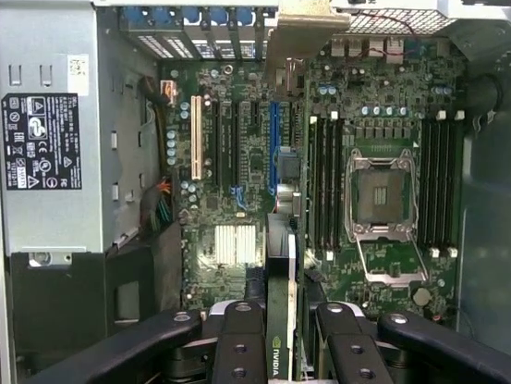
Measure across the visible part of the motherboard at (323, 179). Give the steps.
Physical size ≈ 31.2 cm
Edge pixels: (171, 179), (459, 179)
Size in pixels = 459 - 171 = 288 px
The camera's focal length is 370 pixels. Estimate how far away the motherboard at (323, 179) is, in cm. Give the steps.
Depth = focal length · physical size / size in pixels = 370 · 31.2 / 288 = 40.1 cm
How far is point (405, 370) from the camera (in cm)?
9.4
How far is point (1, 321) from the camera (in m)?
0.248
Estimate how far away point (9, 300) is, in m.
0.248
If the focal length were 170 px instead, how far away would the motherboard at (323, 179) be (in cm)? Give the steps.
Depth = focal length · physical size / size in pixels = 170 · 31.2 / 288 = 18.4 cm
